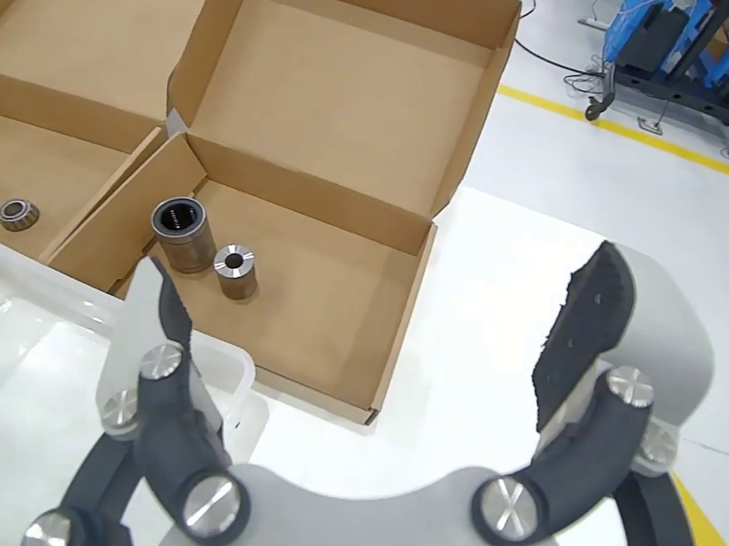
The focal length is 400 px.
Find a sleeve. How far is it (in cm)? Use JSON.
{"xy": [181, 233], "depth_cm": 37.6}
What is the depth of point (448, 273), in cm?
47.2
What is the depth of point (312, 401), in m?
0.358
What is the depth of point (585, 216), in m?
1.405
